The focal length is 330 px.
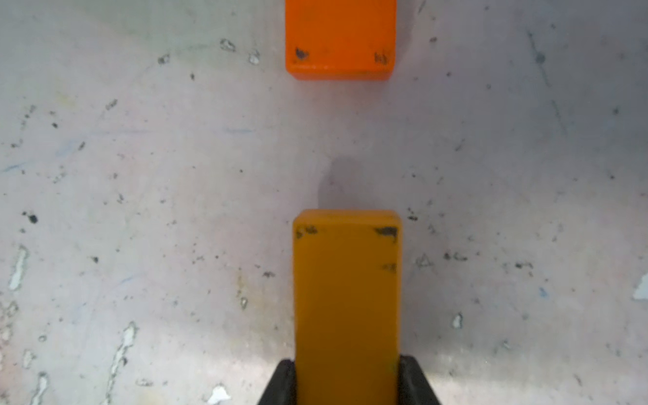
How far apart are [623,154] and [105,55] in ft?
0.535

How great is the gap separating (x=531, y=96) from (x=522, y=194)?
2.7cm

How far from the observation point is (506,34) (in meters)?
0.090

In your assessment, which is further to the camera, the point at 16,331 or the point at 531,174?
the point at 16,331

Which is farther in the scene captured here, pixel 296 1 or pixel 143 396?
pixel 143 396

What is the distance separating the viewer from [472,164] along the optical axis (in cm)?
9.7

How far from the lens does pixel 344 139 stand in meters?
0.102

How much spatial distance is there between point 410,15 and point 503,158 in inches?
1.90

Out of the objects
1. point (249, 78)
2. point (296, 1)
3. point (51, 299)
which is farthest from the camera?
point (51, 299)

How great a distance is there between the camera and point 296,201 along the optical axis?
0.107 m

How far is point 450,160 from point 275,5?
0.070 meters

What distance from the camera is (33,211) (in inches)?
4.75

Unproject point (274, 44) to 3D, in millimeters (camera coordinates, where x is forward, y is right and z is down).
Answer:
(100, -15, -46)

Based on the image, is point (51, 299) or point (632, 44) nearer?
point (632, 44)

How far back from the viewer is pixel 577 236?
0.097 m

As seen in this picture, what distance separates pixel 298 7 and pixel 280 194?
5.2cm

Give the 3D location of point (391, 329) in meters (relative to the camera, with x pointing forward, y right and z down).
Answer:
(0.081, 0.017, 0.029)

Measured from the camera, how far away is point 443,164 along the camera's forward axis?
9.8cm

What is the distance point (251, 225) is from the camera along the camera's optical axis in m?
0.111

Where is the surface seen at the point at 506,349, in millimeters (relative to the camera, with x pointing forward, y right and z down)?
(106, 59, 44)

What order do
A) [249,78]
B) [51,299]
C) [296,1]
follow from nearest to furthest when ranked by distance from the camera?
[296,1] < [249,78] < [51,299]

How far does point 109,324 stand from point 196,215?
51mm

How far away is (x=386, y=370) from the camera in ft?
0.272
